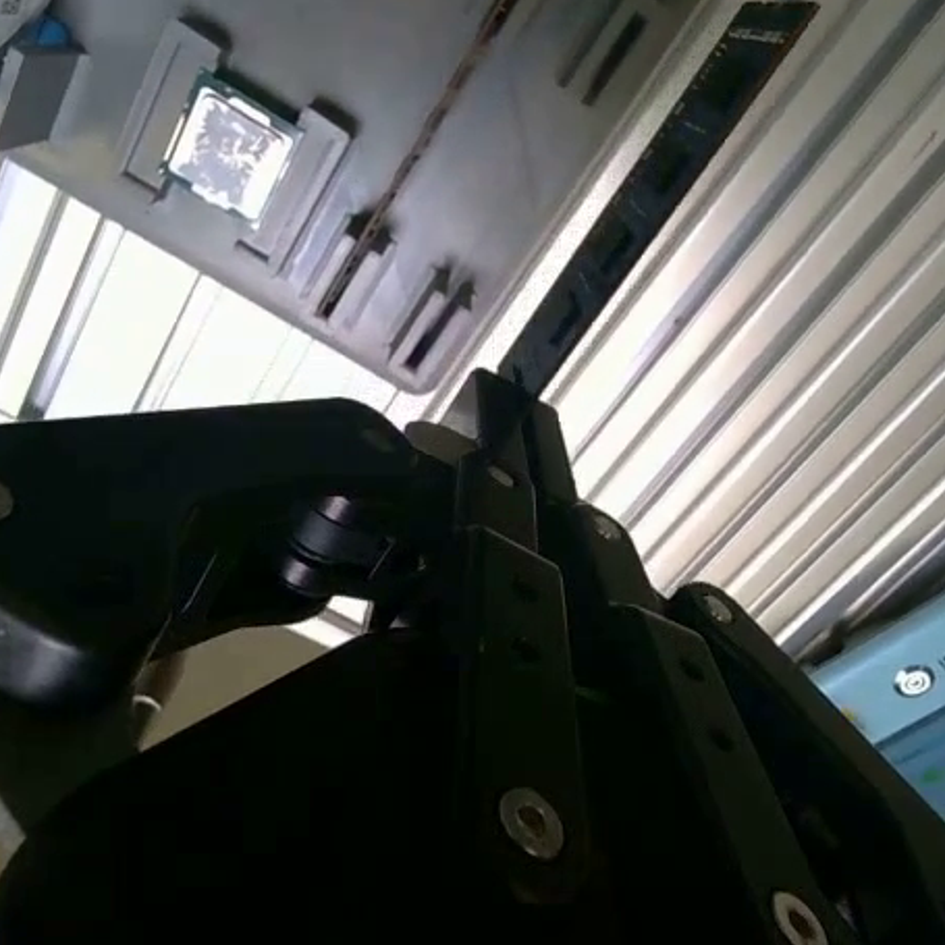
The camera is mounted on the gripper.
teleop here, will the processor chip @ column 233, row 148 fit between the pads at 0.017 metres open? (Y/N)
N
